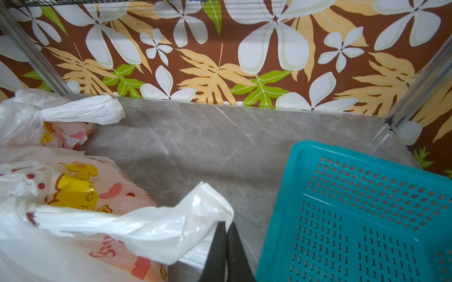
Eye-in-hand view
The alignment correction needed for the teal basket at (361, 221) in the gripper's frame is 23.8 centimetres to the right and 15.5 centimetres down.
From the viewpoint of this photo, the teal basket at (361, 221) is 27.7 centimetres away.
